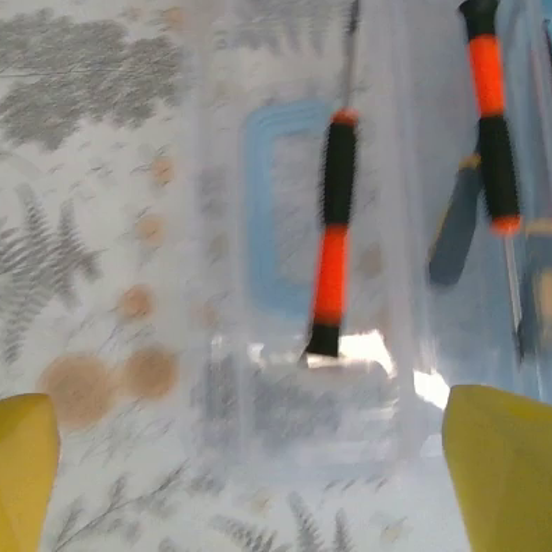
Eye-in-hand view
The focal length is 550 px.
Q1. Along the gripper frame's vertical axis, how far is the screwdriver near (x=339, y=161) from where the gripper points?
A1. Up 2 millimeters.

Q2. What is the depth gap between the gripper fingertips and the screwdriver near (x=339, y=161), along the approach direction only?
A2. About 125 millimeters.

Q3. Should the hand be moved left or right to match up with the screwdriver near (x=339, y=161)?
A3. Right.

